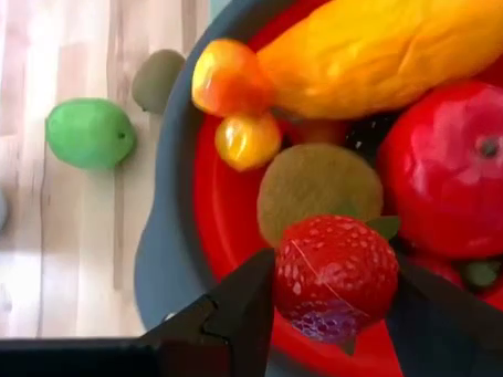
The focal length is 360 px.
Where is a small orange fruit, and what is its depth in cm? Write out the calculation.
Location: (231, 86)
Edges: (232, 40), (232, 115)
Span in pixels = 115 − 40 = 75 px
True span ≈ 2.9 cm
Depth = focal length × true span ÷ span in pixels = 360 × 2.9 ÷ 75 = 13.9 cm
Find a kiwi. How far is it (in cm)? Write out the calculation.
Location: (320, 177)
Edges: (258, 203), (374, 171)
Span in pixels = √((374 − 258)² + (203 − 171)²) = 120 px
True span ≈ 5.1 cm
Depth = focal length × true span ÷ span in pixels = 360 × 5.1 ÷ 120 = 15.3 cm
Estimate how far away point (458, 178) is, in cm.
13.5
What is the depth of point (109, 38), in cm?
45.0
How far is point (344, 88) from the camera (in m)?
0.151
